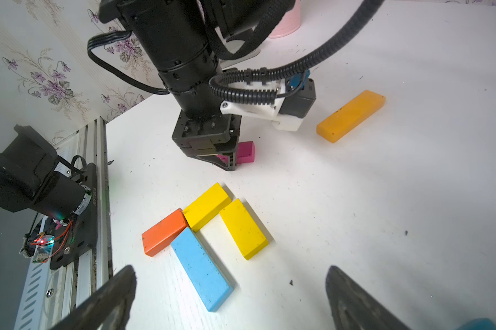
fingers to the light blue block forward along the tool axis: 0.073 meters
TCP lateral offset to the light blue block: left: 0.029 meters
